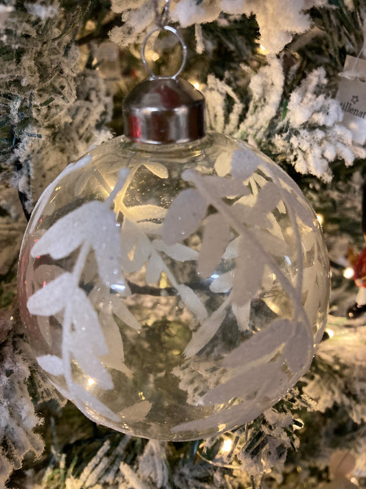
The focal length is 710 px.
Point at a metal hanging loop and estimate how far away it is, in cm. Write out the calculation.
Location: (182, 45)
Opposite edges: (161, 77), (166, 25)
Span in pixels = √((166 - 161)² + (77 - 25)²) = 52 px
True span ≈ 1.3 cm
Distance = focal length · true span / span in pixels = 710 · 1.3 / 52 = 17.8 cm
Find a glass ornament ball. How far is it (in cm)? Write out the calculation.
Location: (172, 287)
Opposite edges: (18, 289), (329, 284)
Span in pixels = √((329 - 18)² + (289 - 284)²) = 311 px
True span ≈ 8.3 cm
Distance = focal length · true span / span in pixels = 710 · 8.3 / 311 = 18.9 cm
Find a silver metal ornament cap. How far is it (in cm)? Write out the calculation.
Location: (163, 106)
Opposite edges: (163, 144), (166, 25)
Span in pixels = √((166 - 163)² + (144 - 25)²) = 119 px
True span ≈ 3.0 cm
Distance = focal length · true span / span in pixels = 710 · 3.0 / 119 = 17.9 cm
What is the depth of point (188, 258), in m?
0.188
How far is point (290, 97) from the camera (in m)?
0.252
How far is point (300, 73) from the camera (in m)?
0.254
